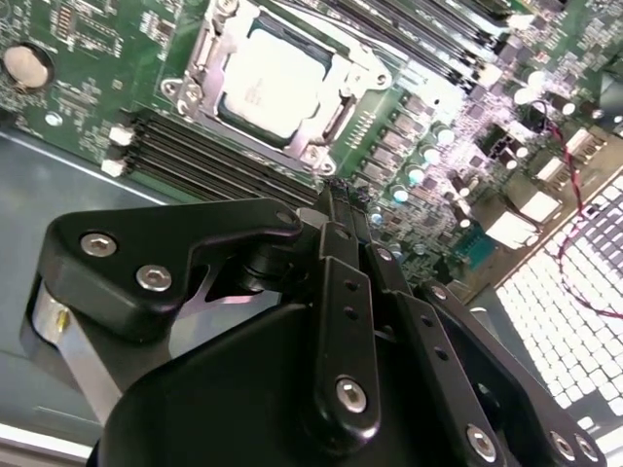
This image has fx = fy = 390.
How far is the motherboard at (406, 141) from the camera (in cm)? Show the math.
Physical span: about 30.3 cm
Edges: (45, 141), (604, 141)
Span in pixels = 604 - 45 = 559 px
Depth = focal length * physical span / span in pixels = 390 * 30.3 / 559 = 21.1 cm
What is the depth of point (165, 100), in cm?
20.3
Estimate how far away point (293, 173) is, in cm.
22.6
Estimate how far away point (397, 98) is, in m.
0.201
